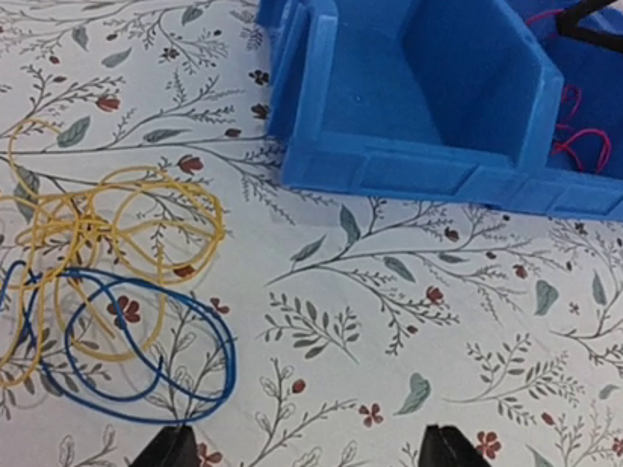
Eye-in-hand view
Input: What depth would a depth sensor at the camera report for the point at 383,318?
Output: 279 millimeters.
Input: Which one is more in the foreground, the point at 70,59 or the point at 32,414?
Output: The point at 32,414.
Input: Taking the point at 55,298 as the reference, how far behind it is the point at 271,225 in depth?
Output: 67 millimeters.
Input: What's the camera's distance to the point at 350,419?
Output: 238 millimeters.
Input: Give an estimate of the distance between the point at 383,318 and the point at 70,59.
Output: 274 millimeters.
Input: Report the depth value at the point at 123,47.
Output: 348 millimeters.
Input: Please estimate how far the point at 55,298 lies from the point at 350,419.
Output: 153 millimeters.
